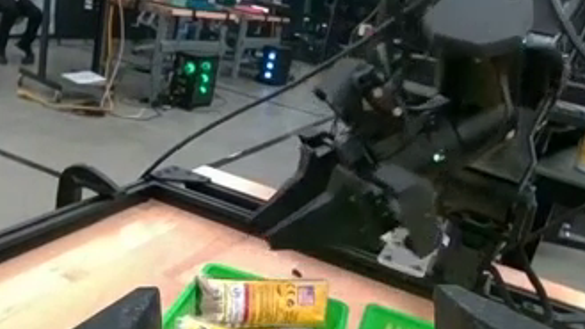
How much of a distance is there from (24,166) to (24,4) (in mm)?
2205

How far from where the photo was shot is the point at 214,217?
67.8 cm

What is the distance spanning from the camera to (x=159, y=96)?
4.644m

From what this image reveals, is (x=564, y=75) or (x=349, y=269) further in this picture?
(x=349, y=269)

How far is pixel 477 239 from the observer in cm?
59.6

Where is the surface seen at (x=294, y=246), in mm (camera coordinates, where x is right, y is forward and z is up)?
(0, 395, -56)

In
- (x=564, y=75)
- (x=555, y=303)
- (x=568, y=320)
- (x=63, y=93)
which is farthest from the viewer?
(x=63, y=93)

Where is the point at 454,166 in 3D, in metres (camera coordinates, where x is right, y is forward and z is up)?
(0.113, 0.418, -0.002)

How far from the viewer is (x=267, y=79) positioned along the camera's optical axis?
5.250m

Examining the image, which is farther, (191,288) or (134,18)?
(134,18)

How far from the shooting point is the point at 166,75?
466.9 centimetres

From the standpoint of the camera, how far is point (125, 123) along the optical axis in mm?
4076

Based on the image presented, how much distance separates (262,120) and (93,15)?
159.8 centimetres

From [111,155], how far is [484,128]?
3.188 meters

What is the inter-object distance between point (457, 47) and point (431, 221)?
0.356 feet

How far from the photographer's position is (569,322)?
0.574 m

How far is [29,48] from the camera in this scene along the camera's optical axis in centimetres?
473.6

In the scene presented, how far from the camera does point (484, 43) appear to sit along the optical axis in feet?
1.186

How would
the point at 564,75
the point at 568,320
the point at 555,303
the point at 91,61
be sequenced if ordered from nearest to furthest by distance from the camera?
the point at 564,75 < the point at 568,320 < the point at 555,303 < the point at 91,61

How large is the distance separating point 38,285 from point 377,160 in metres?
0.294

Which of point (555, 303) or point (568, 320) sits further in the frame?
point (555, 303)

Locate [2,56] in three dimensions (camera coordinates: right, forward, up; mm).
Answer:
(-2539, 4888, 952)

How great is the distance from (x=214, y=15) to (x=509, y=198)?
4.246 m
